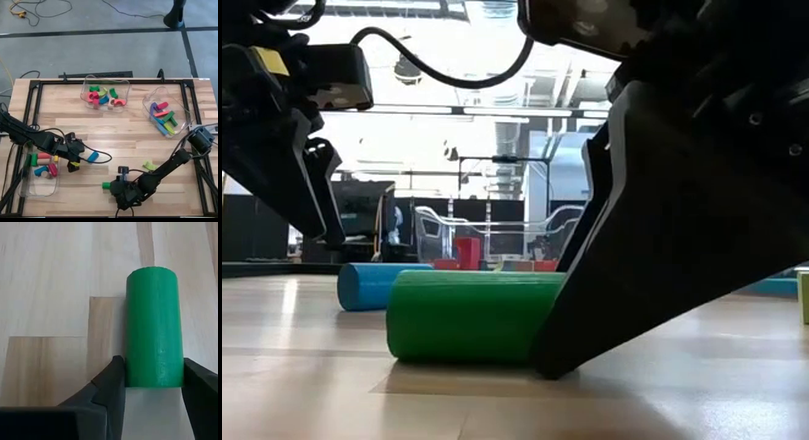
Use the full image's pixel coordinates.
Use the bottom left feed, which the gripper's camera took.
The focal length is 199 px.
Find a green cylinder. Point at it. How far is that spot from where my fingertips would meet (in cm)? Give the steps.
Where the fingertips would meet: at (153, 366), depth ≈ 10.9 cm
Green cylinder: at (152, 325), depth ≈ 9.1 cm
Ahead = object depth − fingertip depth = 9.1 − 10.9 = -1.8 cm
Right of the fingertips ≈ -0.2 cm
Down from the fingertips ≈ -2.2 cm
Straight-line distance = √(ahead² + right² + down²) = √((-1.8)² + (-0.2)² + (-2.2)²) = 2.8 cm
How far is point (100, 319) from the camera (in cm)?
11.8
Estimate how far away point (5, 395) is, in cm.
9.9
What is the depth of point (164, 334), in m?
0.09
